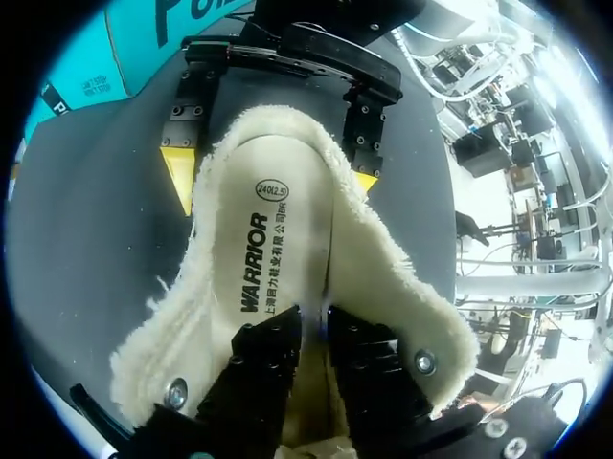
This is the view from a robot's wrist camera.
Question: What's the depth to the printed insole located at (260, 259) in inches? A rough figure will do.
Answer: 4 inches.

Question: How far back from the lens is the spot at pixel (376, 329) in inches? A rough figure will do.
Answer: 3 inches.

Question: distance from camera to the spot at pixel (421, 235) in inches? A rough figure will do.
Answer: 7 inches.

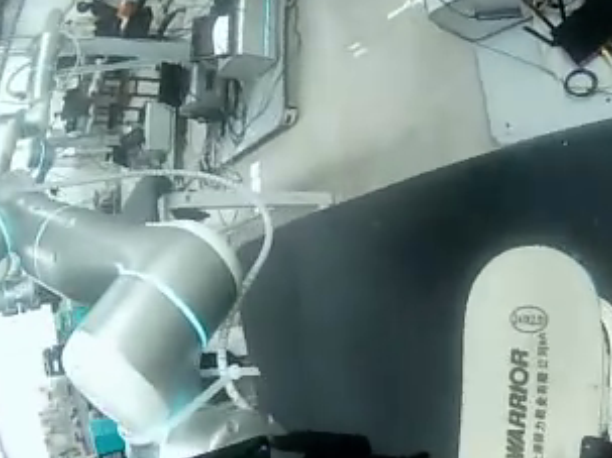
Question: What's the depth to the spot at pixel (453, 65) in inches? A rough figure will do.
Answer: 45 inches.

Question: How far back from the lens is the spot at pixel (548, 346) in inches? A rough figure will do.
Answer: 6 inches.

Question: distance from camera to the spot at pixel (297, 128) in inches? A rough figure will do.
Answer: 70 inches.

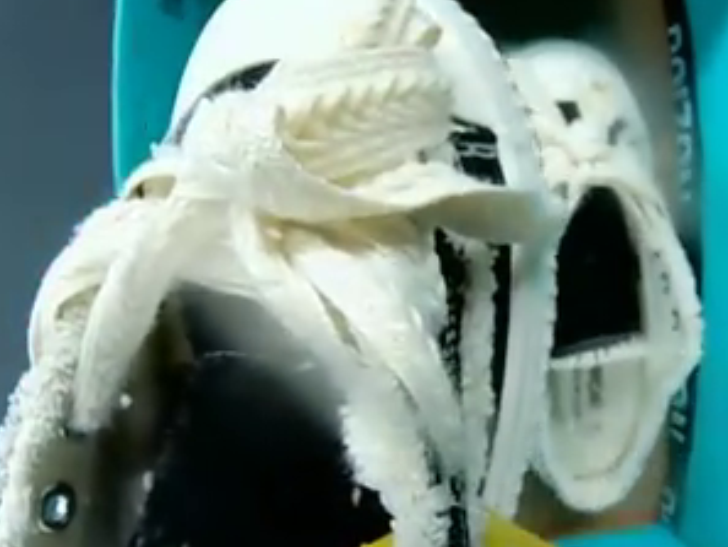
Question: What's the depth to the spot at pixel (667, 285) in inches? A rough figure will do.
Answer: 8 inches.

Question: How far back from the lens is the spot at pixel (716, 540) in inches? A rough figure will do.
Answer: 9 inches.

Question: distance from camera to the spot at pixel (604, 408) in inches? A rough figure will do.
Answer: 11 inches.

